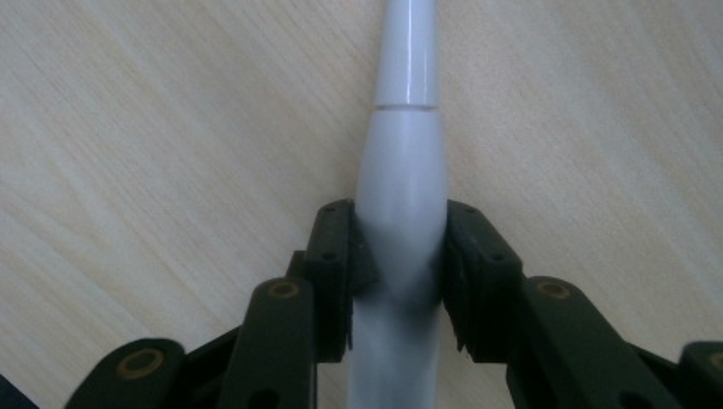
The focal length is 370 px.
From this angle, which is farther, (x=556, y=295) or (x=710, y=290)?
(x=710, y=290)

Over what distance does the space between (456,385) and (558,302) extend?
3.66 inches

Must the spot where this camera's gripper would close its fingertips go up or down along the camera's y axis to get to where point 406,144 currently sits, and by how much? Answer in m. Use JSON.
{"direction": "up", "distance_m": 0.020}

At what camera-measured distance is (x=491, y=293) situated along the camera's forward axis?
0.07 m

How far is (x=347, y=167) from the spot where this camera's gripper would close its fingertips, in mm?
25

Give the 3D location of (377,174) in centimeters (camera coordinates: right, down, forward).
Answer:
(0.4, -0.7, 8.6)

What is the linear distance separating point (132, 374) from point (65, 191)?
101 mm

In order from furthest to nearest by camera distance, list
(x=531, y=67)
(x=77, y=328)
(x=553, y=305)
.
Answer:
(x=77, y=328), (x=531, y=67), (x=553, y=305)

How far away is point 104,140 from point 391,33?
0.326 feet

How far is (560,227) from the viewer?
128mm

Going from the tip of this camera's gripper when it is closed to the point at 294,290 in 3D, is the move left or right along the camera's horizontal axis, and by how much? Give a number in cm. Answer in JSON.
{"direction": "left", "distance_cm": 2.1}

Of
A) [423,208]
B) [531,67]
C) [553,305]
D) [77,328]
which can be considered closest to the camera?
[553,305]

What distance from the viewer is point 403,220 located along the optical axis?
0.277ft

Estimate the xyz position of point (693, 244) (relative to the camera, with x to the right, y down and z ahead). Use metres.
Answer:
(0.115, 0.014, 0.128)

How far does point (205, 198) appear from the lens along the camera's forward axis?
0.410 ft

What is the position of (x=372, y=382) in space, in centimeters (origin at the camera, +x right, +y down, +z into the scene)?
(0.3, 4.6, 9.4)

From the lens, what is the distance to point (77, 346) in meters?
0.14

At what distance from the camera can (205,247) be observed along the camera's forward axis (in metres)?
0.13

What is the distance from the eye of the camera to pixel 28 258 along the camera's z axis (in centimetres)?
13.0

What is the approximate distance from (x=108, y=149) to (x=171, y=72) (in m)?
0.03

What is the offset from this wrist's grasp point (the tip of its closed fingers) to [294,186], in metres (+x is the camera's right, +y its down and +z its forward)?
(-0.031, -0.012, 0.012)

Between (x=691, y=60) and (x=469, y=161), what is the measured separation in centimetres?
7.2

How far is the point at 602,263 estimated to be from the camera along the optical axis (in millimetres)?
130

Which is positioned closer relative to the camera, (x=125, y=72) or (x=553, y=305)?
(x=553, y=305)

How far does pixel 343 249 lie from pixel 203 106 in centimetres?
7.4

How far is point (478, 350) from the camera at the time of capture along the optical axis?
0.253ft

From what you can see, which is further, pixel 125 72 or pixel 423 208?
pixel 125 72
